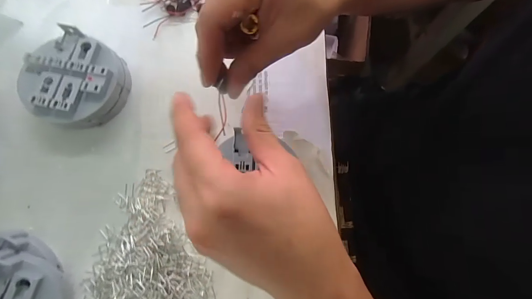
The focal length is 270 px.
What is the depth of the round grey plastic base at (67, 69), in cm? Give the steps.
Edges: (25, 54), (121, 110)
True size ~ 12.4 cm
Apparent size = sqrt((121 - 25)**2 + (110 - 54)**2) = 111 px
Depth = focal length * true size / apparent size = 270 * 12.4 / 111 = 30.2 cm
